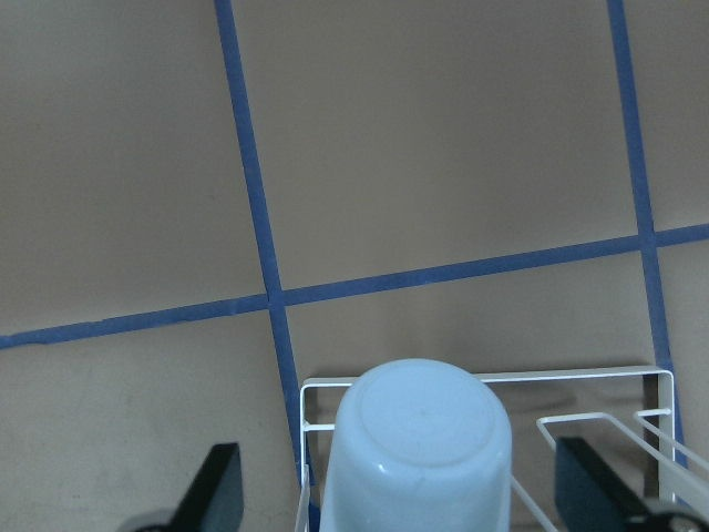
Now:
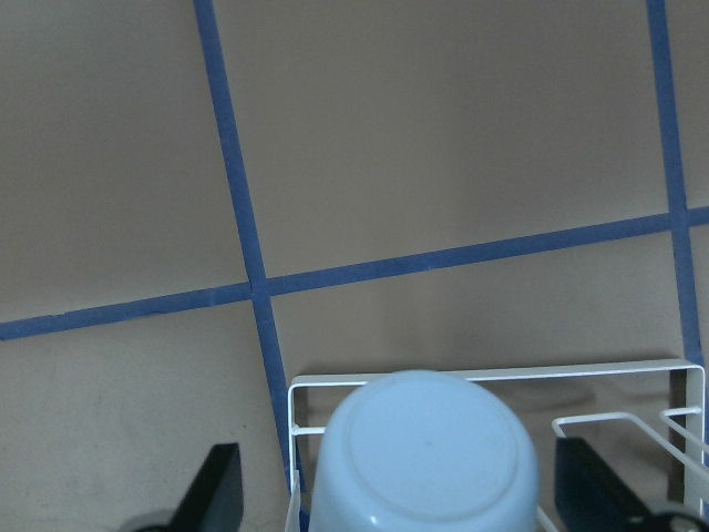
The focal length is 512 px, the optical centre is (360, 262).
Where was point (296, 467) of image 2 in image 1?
[306, 461]
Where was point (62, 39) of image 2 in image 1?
[108, 80]
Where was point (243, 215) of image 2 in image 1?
[262, 234]
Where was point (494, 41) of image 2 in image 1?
[483, 85]
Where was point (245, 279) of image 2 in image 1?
[263, 291]
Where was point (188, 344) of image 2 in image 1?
[211, 348]
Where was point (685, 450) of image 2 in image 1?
[658, 448]
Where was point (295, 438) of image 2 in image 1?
[305, 434]
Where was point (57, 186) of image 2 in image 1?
[98, 208]
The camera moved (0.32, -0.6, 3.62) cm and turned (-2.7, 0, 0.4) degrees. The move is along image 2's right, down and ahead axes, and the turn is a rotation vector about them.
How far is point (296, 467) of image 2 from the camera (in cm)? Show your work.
Same point in image 1: (306, 461)
Lens distortion: small
Corrected for the turn = (306, 461) rotated by (2.7, 0, -0.4) degrees = (308, 434)
Shift in y = 434 − 467 = -33 px
Pixels from centre = 434 − 262 = 172 px
Depth = (focal length × move down − pixels from centre × move ahead) ÷ shift = (512 × (-0.6) − 172 × 3.62) ÷ (-33) = (-307.2 − 622.64) ÷ (-33) = -929.84 ÷ (-33) = 28.2 cm
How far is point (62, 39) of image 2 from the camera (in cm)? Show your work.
Same point in image 1: (108, 80)
Lens distortion: small
Corrected for the turn = (108, 80) rotated by (2.7, 0, -0.4) degrees = (102, 54)
Shift in x = 102 − 62 = 40 px
Pixels from centre = 102 − 360 = -258 px
Depth = (focal length × move right − pixels from centre × move ahead) ÷ shift = (512 × 0.32 − (-258) × 3.62) ÷ 40 = (163.84 − (-933.96)) ÷ 40 = 1097.8 ÷ 40 = 27.4 cm
